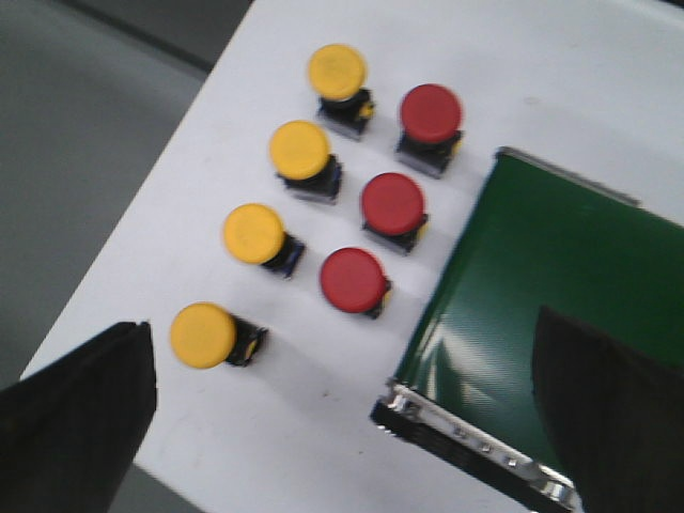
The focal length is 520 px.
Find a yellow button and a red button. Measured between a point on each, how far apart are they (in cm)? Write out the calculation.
Yellow button: at (203, 330), depth ≈ 29.8 cm
Red button: at (431, 112), depth ≈ 31.3 cm
Offset in the image plane ≈ 18.3 cm
Depth offset = 31.3 - 29.8 = 1.5 cm
Distance = √(offset in the image plane² + depth offset²) = √(18.3² + 1.5²) = 18.4 cm
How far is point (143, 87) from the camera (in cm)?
129.3
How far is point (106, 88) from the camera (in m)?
1.303
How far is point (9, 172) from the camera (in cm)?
127.6
